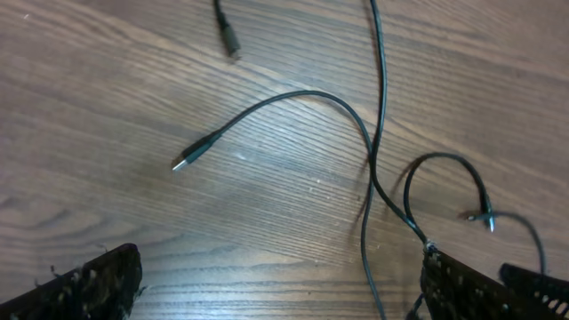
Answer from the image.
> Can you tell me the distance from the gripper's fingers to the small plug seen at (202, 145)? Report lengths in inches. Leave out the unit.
6.8
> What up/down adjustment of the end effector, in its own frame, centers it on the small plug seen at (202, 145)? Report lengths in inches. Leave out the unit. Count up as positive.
-1.0
